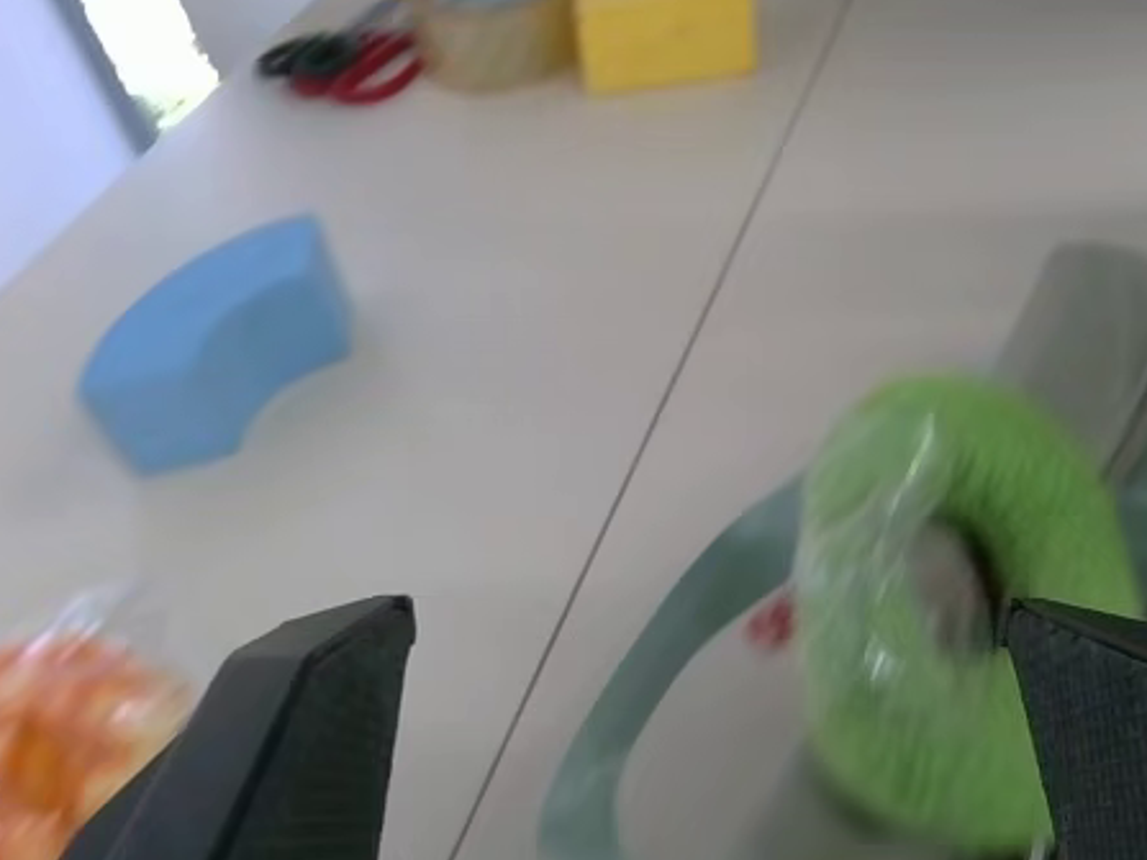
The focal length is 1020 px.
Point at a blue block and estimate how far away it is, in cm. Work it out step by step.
Pixel: (250, 314)
Edges: (110, 441), (328, 253)
Size in the image = √((328 − 110)² + (441 − 253)²) = 288 px
Physical size ≈ 12.6 cm
Distance = focal length × physical size / size in the image = 1020 × 12.6 / 288 = 44.6 cm
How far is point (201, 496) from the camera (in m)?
0.427
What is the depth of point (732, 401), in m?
0.418
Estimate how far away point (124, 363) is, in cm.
41.2
